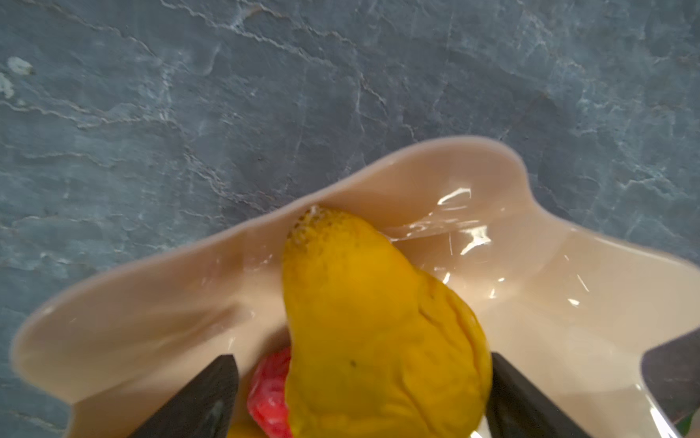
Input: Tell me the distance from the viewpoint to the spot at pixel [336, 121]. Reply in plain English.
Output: The depth at the spot at pixel [336, 121] is 11.7 centimetres.
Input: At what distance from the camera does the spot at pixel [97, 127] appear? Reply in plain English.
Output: The range from the camera to the spot at pixel [97, 127] is 10.5 centimetres.
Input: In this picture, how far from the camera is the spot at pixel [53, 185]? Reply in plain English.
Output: From the viewpoint of this photo, the spot at pixel [53, 185] is 10.8 centimetres away.
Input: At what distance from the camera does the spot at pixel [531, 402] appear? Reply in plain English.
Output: The spot at pixel [531, 402] appears at a camera distance of 7.0 centimetres.
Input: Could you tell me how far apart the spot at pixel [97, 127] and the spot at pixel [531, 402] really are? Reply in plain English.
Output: The 3D distance between the spot at pixel [97, 127] and the spot at pixel [531, 402] comes to 17.2 centimetres.
